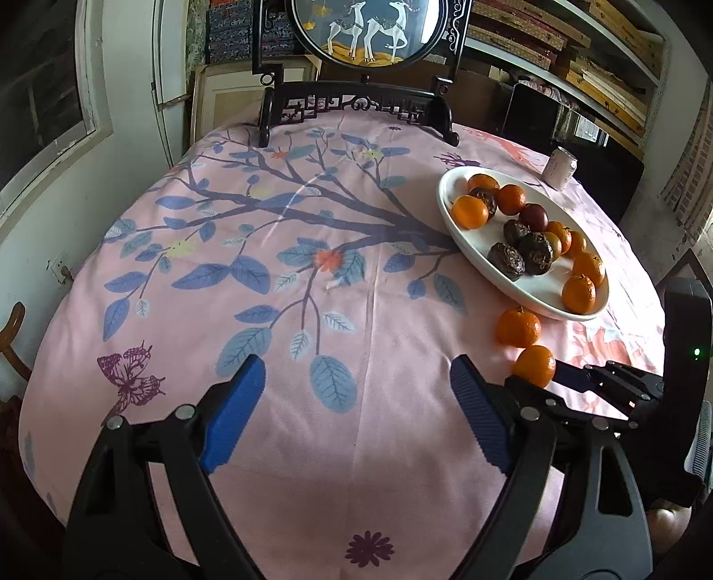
Which is nearer to us in this shot, the spot at x=344, y=143 or the spot at x=324, y=333? Answer in JSON.
Answer: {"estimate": "spot at x=324, y=333"}
Based on this photo, what's the distance between the spot at x=324, y=333 and the spot at x=199, y=210 in centimetres? Answer in JSON.
Answer: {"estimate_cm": 20.5}
Is the spot at x=413, y=348 farther from the camera than the spot at x=199, y=210, or is it the other way around? Answer in JSON.
Answer: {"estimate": "spot at x=199, y=210"}
Say whether the spot at x=411, y=281 is located less than 10 centimetres from the camera that shot this. Answer in JSON.
Answer: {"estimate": false}
